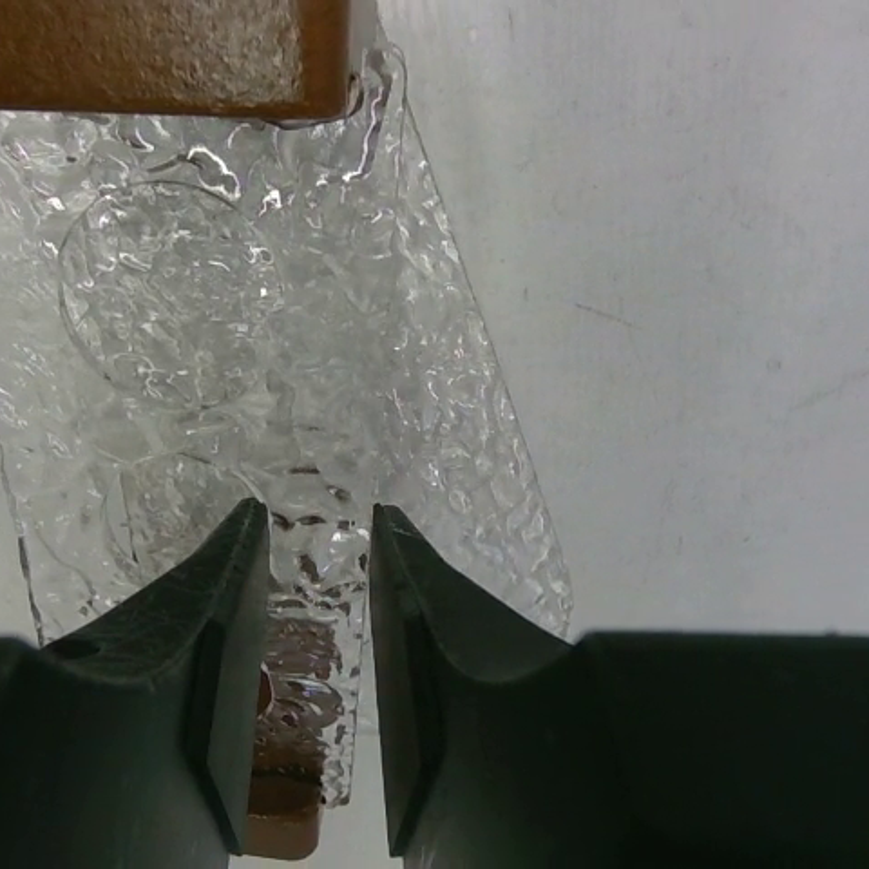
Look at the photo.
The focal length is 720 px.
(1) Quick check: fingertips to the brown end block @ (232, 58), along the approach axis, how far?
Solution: 1.2 cm
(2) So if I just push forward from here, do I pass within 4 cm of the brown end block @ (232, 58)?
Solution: No
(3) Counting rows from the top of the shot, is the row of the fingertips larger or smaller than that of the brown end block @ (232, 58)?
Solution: Larger
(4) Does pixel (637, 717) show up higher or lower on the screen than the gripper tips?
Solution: Lower
